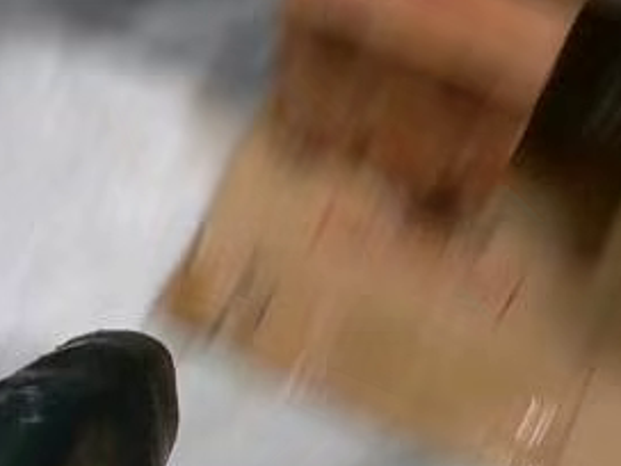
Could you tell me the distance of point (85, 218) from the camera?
31.22 inches

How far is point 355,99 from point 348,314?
0.564 ft

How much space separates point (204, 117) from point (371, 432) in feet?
1.05

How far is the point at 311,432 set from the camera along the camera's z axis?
71.3 centimetres

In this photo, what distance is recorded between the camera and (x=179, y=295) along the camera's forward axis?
0.75m

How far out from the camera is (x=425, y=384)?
0.74 metres

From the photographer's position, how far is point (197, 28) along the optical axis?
2.936 feet

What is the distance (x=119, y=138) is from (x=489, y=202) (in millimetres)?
328

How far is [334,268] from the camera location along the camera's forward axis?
0.78 m

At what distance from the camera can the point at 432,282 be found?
30.80 inches

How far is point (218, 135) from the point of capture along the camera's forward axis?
0.84 m

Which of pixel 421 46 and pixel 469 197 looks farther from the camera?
pixel 469 197

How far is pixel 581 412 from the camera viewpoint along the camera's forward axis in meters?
0.74

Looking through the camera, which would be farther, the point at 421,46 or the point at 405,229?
the point at 405,229

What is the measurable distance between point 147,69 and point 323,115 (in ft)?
0.62

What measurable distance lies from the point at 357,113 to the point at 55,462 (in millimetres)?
697

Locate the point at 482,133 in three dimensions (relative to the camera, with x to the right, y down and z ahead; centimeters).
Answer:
(13.2, -7.5, 71.0)

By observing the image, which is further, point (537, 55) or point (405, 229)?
point (405, 229)

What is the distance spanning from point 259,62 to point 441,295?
0.920ft

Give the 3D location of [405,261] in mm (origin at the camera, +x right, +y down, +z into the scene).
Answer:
(81, 25, 788)

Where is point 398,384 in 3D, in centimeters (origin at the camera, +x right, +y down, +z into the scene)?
(7.1, 12.2, 73.6)
